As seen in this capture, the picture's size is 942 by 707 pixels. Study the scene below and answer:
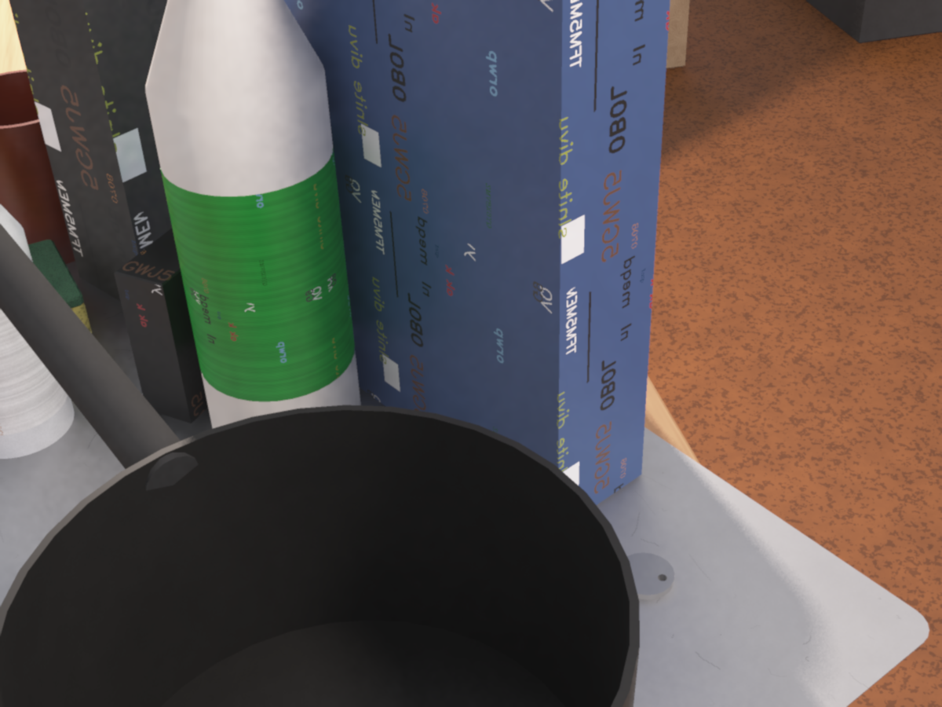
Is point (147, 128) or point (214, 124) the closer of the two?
point (214, 124)

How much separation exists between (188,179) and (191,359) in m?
0.129

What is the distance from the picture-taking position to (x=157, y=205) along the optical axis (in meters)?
0.701

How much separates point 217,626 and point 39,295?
0.150m

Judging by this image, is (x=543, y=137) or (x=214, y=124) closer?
(x=543, y=137)

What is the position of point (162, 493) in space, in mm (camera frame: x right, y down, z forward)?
(-112, 51, 466)

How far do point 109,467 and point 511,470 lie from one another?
0.255 metres

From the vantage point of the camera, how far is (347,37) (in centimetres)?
54.4

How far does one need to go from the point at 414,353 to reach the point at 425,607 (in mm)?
135

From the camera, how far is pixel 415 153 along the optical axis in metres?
0.541

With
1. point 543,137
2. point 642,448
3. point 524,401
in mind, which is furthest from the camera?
point 642,448

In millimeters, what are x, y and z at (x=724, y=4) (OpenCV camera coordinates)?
(623, -856, 3142)

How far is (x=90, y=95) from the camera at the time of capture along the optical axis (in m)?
0.657

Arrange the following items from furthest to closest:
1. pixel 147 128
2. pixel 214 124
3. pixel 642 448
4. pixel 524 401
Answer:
pixel 147 128
pixel 642 448
pixel 524 401
pixel 214 124

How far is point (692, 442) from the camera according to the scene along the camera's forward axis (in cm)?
182.5

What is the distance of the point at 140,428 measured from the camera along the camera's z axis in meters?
0.468

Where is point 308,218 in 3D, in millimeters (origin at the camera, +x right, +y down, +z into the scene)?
(-71, -59, 558)

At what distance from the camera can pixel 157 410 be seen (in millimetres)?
661

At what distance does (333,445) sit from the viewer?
48.5cm

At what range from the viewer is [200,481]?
1.557ft

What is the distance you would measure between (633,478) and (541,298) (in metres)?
0.132

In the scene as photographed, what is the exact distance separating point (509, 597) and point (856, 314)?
66.34 inches

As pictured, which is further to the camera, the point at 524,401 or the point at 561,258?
the point at 524,401
